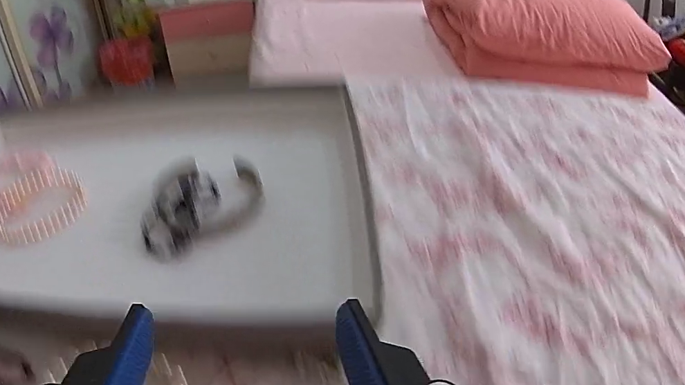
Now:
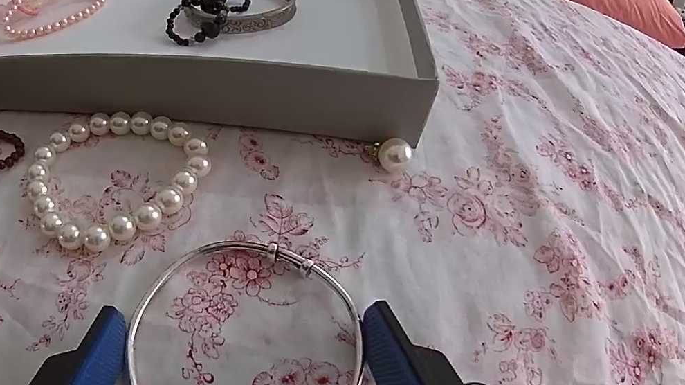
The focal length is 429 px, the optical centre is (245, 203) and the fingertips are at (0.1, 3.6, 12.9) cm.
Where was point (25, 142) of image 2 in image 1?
[31, 364]
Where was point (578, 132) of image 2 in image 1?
[547, 277]
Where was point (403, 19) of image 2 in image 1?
[363, 208]
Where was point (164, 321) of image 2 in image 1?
out of view
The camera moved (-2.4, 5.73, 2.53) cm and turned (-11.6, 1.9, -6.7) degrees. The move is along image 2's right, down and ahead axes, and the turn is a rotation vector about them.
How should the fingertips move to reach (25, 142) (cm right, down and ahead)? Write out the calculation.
In image 1: (31, 364)
Lens distortion: too large to triangulate
Depth ≈ 17.1 cm
Right of the camera ≈ -9.8 cm
Down from the camera ≈ -2.7 cm
From the fingertips = (right, down, depth) − fingertips = (-9.8, -2.7, 17.1) − (0.1, 3.6, 12.9) = (-9.9, -6.3, 4.2) cm
Would closing now pinch that exact spot? no
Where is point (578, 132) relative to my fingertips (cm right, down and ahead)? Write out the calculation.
In image 1: (547, 277)
Lens distortion: too large to triangulate
Depth ≈ 17.5 cm
Right of the camera ≈ 17.8 cm
Down from the camera ≈ -3.8 cm
From the fingertips = (right, down, depth) − fingertips = (17.8, -3.8, 17.5) − (0.1, 3.6, 12.9) = (17.7, -7.4, 4.6) cm
Would closing now pinch that exact spot? no
